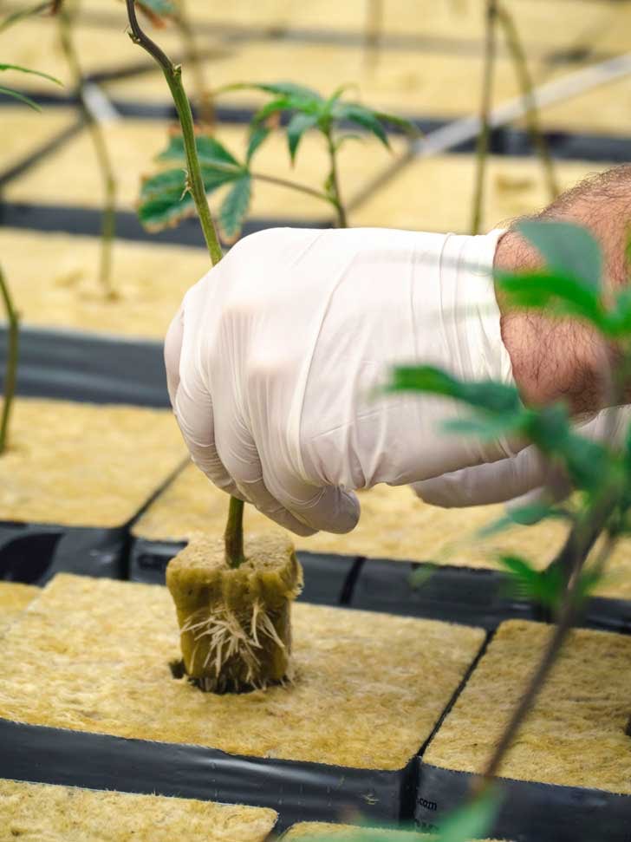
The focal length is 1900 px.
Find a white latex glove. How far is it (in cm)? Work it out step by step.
Position in the image: (328, 363)
Edge pixels: (185, 436), (492, 288)
Span in the image = √((492 - 185)² + (436 - 288)²) = 341 px
Real span ≈ 12.6 cm
Depth = focal length × real span / span in the image = 1900 × 12.6 / 341 = 70.2 cm
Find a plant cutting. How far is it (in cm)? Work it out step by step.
Position in the image: (242, 171)
Edge pixels: (140, 207), (403, 119)
Span in the image = √((403 - 140)² + (207 - 119)²) = 277 px
Real span ≈ 11.5 cm
Depth = focal length × real span / span in the image = 1900 × 11.5 / 277 = 78.9 cm
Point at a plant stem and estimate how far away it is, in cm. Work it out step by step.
Position in the image: (564, 621)
Edge pixels: (478, 793), (614, 486)
Span in the image = √((614 - 478)² + (793 - 486)²) = 336 px
Real span ≈ 8.7 cm
Depth = focal length × real span / span in the image = 1900 × 8.7 / 336 = 49.2 cm
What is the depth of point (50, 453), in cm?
93.2
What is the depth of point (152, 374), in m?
1.019
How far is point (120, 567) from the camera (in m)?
0.837
